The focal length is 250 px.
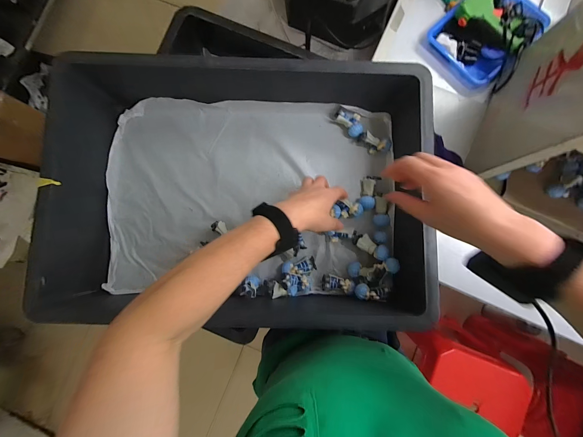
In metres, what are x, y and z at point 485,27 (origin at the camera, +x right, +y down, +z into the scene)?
(0.412, -0.406, 0.526)

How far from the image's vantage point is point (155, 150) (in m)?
0.478

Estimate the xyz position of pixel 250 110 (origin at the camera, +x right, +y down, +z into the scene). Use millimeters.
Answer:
(-81, -213, 487)

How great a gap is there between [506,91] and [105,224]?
0.815m

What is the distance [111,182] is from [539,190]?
847mm

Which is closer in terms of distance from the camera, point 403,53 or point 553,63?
point 553,63

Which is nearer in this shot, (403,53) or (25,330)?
(403,53)

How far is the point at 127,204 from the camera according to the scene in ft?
1.519

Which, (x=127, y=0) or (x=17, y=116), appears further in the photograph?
(x=127, y=0)

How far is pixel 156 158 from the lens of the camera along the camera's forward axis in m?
0.474

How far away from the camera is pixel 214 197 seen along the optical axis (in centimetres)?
46.5

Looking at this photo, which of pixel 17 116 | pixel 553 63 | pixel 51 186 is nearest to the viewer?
pixel 51 186

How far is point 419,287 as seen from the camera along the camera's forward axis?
0.369 metres

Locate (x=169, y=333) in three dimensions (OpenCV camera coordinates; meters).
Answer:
(-0.107, 0.102, 0.219)

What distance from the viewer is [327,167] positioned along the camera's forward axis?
484mm

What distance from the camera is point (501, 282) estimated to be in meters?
0.280

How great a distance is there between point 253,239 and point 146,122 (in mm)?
377

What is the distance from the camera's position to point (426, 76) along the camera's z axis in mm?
389

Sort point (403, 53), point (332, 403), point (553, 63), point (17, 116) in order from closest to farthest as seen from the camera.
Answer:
1. point (332, 403)
2. point (553, 63)
3. point (403, 53)
4. point (17, 116)

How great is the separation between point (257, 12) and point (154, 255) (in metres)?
0.731

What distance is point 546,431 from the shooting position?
0.826 metres

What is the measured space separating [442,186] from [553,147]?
0.222 meters

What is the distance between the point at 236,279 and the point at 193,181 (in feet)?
0.913
